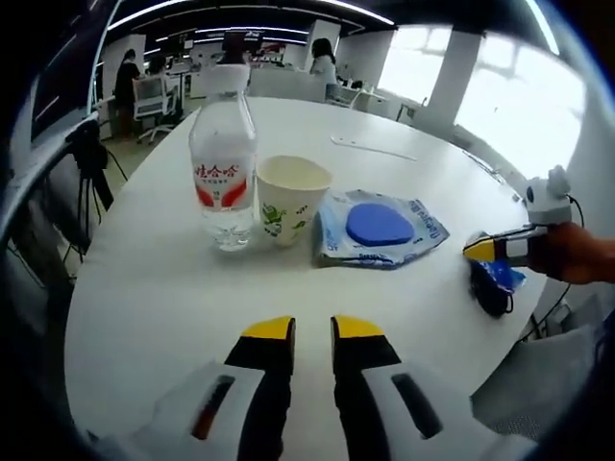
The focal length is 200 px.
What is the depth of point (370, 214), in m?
0.278
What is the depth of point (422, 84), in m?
2.512
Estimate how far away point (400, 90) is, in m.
3.055
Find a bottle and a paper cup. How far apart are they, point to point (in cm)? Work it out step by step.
Bottle: pixel (223, 134), depth ~ 12.2 cm
Paper cup: pixel (293, 197), depth ~ 17.3 cm
Difference in the image plane ~ 6.0 cm
Depth difference = 17.3 - 12.2 = 5.1 cm
Distance = sqrt(difference in the image plane**2 + depth difference**2) = sqrt(6.0**2 + 5.1**2) = 7.9 cm
